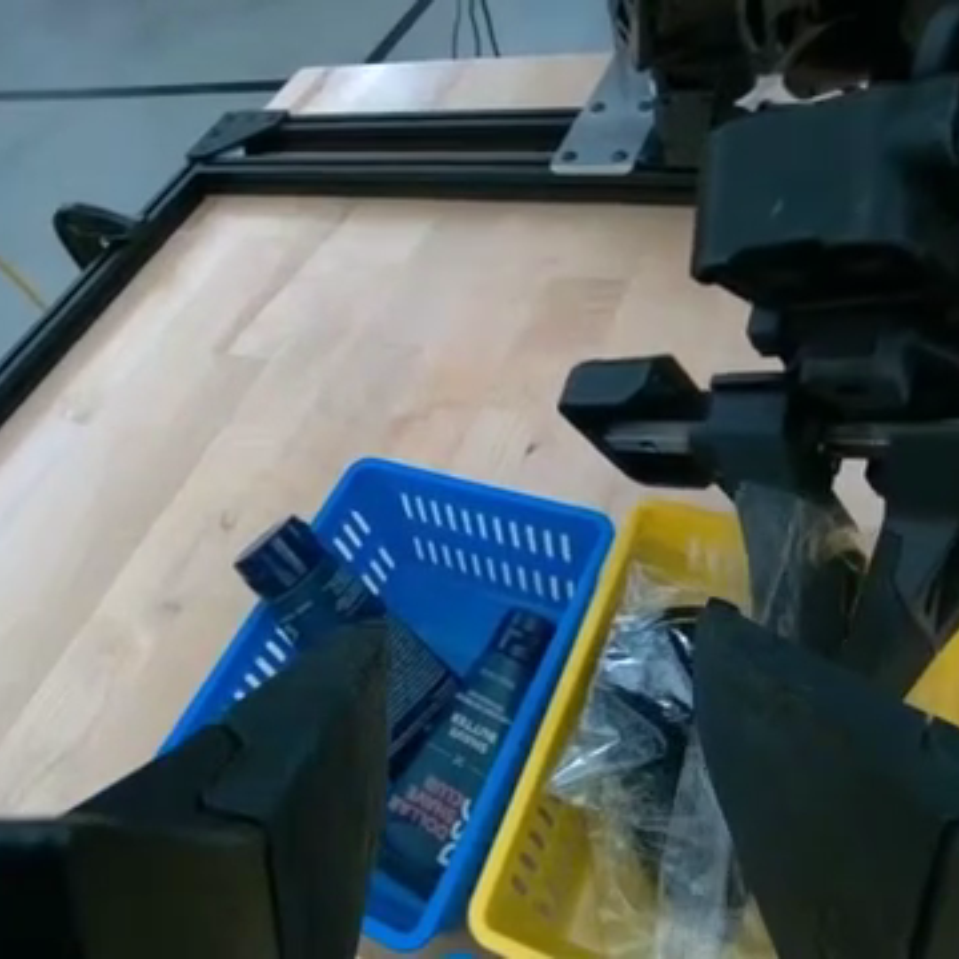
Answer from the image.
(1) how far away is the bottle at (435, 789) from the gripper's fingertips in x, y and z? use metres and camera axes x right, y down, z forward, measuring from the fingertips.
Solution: (-0.018, 0.085, 0.189)
